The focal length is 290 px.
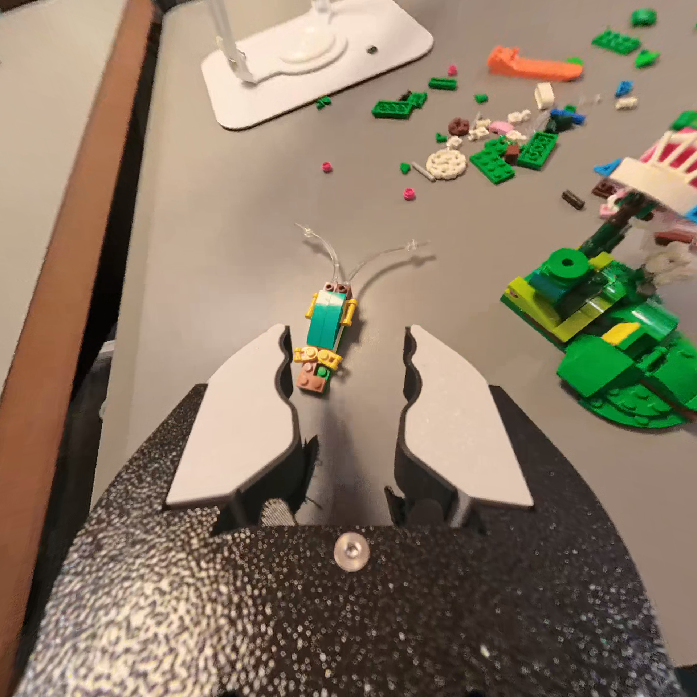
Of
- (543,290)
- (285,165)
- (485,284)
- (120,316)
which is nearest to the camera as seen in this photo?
(543,290)

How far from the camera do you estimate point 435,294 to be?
0.596 feet

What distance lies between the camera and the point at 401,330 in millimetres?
176

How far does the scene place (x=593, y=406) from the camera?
0.458 ft

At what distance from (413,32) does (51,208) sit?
0.362m

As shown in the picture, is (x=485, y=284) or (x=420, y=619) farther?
(x=485, y=284)

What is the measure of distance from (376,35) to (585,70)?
0.203m

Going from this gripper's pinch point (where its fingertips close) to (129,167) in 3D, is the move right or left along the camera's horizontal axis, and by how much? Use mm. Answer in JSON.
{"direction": "left", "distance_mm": 220}

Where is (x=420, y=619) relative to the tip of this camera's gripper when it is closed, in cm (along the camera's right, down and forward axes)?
(1.0, 4.9, -10.1)

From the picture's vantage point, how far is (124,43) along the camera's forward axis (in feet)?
1.038

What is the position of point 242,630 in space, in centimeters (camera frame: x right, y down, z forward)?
(-1.5, 4.0, 4.1)

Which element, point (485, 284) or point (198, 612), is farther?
point (485, 284)

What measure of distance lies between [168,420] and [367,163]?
0.241 metres

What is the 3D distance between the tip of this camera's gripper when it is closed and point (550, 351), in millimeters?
110

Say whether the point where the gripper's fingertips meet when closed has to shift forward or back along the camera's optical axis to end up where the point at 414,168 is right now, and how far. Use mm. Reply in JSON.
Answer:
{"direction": "forward", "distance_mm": 83}

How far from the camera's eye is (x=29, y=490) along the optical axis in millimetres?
141

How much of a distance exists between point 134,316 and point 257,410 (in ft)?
0.620

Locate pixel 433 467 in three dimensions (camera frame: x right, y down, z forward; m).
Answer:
(0.020, 0.027, 0.067)

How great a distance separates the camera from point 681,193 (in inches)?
4.33

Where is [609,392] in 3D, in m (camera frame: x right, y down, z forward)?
(0.123, 0.021, 0.137)

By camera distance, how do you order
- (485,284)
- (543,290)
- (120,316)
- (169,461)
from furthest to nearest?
(120,316) → (485,284) → (543,290) → (169,461)

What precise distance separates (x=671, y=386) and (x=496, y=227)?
0.125 meters

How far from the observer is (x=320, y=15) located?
33.4 centimetres

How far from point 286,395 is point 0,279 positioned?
20.8 centimetres

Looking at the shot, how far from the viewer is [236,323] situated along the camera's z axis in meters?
0.197

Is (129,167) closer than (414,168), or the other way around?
(414,168)

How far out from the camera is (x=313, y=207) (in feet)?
0.747
